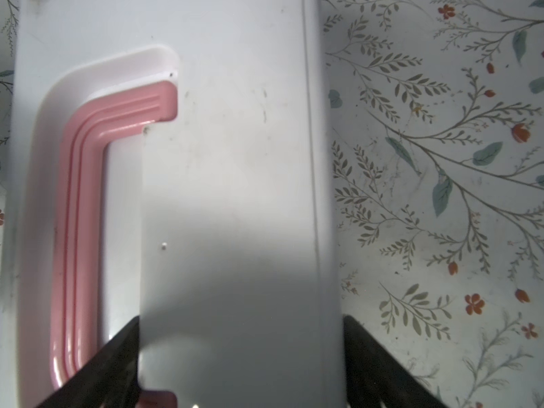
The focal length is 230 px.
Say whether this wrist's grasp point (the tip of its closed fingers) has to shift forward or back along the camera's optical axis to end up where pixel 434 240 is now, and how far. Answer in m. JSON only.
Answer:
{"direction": "forward", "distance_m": 0.128}

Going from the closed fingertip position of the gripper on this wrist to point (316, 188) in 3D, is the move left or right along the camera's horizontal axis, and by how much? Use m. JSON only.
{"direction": "right", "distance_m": 0.028}

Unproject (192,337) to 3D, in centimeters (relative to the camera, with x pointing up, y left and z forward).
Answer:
(-4.4, 2.8, 7.9)

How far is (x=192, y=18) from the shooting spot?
0.088 metres

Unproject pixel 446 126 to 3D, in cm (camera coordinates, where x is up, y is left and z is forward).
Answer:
(6.7, -15.9, 23.2)

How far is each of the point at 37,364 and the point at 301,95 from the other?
0.141 m

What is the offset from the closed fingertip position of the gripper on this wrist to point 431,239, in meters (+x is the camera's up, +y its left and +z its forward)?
(0.020, -0.152, 0.128)

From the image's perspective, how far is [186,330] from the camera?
79mm

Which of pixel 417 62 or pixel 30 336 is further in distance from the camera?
pixel 417 62

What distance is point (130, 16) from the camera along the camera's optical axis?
0.288ft

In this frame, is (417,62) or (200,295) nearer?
(200,295)

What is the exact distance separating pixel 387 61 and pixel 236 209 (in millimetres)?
236

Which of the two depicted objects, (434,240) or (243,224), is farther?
(434,240)

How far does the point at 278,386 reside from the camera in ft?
0.256

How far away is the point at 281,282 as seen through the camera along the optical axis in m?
0.081

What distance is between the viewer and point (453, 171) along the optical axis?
0.229 m

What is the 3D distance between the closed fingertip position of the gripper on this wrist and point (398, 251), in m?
0.176

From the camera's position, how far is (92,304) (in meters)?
0.087

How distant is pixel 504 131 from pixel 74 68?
1.075 feet

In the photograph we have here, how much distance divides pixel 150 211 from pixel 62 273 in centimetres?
4.6

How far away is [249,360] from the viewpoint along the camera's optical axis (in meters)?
0.079

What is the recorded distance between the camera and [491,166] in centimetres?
23.1

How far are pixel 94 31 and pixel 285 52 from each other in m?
0.081

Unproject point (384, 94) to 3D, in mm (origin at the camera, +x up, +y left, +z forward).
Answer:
(99, -105, 232)

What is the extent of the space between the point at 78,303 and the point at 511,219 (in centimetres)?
32.0
